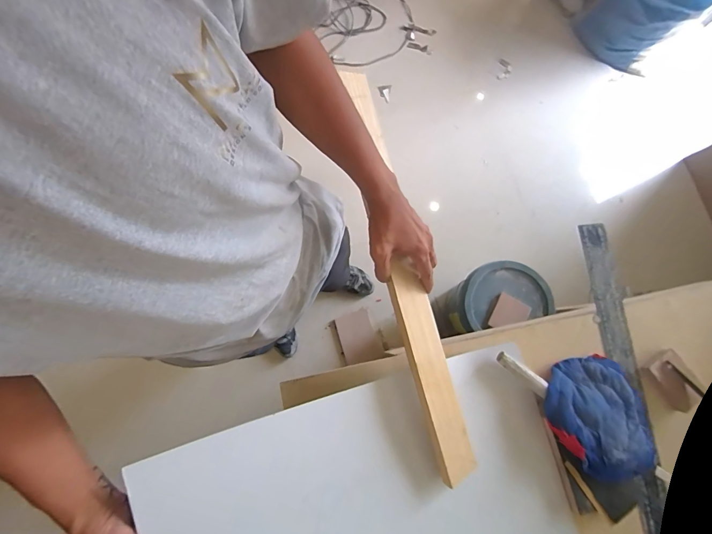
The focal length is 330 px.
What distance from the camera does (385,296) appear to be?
134.4cm

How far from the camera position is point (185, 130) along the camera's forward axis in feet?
0.626

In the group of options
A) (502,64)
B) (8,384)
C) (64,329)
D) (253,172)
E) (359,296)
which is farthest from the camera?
(502,64)

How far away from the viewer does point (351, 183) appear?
4.145 feet

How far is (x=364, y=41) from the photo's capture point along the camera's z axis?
1584mm

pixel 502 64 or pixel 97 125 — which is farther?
pixel 502 64

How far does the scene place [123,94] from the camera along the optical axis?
0.154 metres

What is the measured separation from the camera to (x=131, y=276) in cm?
22.6

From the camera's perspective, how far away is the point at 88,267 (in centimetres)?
19.5

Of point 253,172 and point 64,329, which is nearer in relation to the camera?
point 64,329

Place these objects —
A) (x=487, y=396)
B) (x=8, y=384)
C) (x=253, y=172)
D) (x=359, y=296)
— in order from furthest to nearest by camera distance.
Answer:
(x=359, y=296)
(x=487, y=396)
(x=8, y=384)
(x=253, y=172)

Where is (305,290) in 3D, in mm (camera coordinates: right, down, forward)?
(-81, 37, 535)

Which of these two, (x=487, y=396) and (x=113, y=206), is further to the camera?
(x=487, y=396)

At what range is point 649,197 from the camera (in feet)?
5.157

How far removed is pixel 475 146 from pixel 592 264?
1068 mm

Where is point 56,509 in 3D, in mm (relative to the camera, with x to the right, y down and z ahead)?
(-333, 270, 371)

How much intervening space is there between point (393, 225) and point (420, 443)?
0.337m

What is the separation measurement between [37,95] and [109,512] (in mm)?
480

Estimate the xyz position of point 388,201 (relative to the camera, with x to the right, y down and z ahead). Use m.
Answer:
(0.043, -0.085, 0.435)

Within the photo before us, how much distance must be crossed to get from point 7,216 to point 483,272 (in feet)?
3.641

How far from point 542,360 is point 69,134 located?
26.07 inches

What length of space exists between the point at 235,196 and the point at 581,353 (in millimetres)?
620

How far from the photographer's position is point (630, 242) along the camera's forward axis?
159.1cm
